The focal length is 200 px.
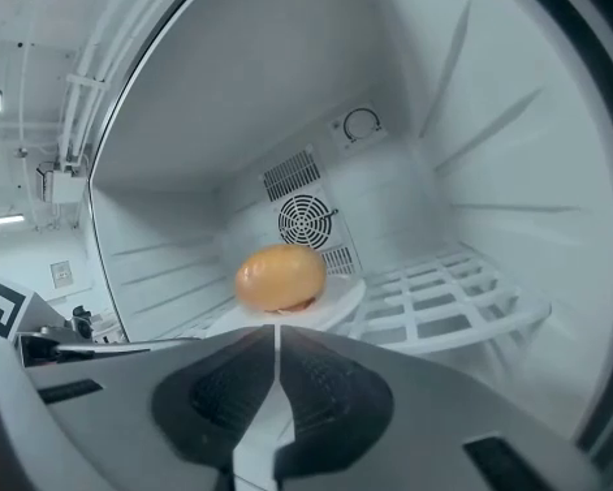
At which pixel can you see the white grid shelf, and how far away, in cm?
(440, 283), 14.6 cm

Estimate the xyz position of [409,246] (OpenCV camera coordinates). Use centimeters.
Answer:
(12.9, 0.3, 23.9)

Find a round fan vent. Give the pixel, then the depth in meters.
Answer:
[309, 219], 0.280 meters

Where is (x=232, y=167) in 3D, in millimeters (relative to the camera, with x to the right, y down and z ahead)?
(-124, -132, 302)

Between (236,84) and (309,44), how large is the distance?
0.077 m

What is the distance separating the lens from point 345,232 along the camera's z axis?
0.266 m

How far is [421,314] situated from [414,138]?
192mm

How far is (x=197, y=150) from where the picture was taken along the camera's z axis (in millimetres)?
219

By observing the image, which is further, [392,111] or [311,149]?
[311,149]

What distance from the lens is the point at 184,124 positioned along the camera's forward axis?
0.541ft

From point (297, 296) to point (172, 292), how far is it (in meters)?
0.204

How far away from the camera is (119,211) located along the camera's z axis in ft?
0.650

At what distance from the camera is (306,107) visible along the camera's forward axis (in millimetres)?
216

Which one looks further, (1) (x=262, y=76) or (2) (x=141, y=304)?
(2) (x=141, y=304)

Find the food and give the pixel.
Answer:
(281, 280)

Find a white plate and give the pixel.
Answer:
(341, 293)

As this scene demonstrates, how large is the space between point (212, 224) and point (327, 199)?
22.1cm

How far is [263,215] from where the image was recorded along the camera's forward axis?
312 mm

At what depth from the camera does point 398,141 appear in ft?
0.708

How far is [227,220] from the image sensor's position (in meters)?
0.344

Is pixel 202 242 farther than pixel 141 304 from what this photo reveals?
Yes
